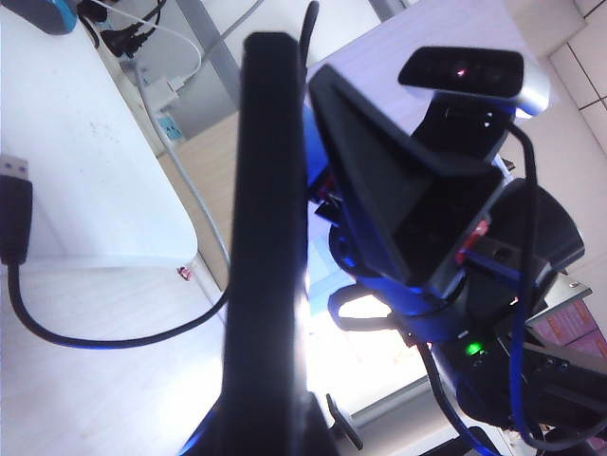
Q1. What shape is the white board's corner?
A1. The corner is rounded.

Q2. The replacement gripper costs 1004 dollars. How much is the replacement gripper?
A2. The replacement gripper costs 1004 dollars.

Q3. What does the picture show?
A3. A black robotic device with a camera mounted on it and a glowing green light stands near a pale surface with cables, with a dark gripper part in the foreground.

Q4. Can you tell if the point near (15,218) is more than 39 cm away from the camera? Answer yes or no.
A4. No.

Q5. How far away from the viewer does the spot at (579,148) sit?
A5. 292.6 cm.

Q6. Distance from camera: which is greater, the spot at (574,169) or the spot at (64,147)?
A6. The spot at (574,169).

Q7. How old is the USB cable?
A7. Can't tell from the photo.

